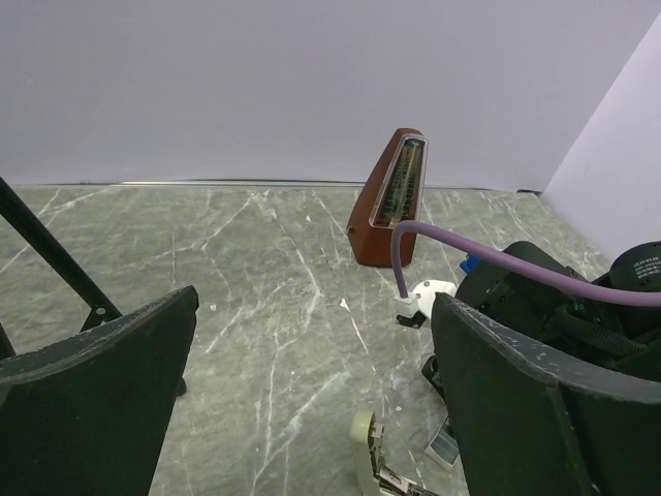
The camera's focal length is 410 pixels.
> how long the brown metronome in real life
~20.8 centimeters
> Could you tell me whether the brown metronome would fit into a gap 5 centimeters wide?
no
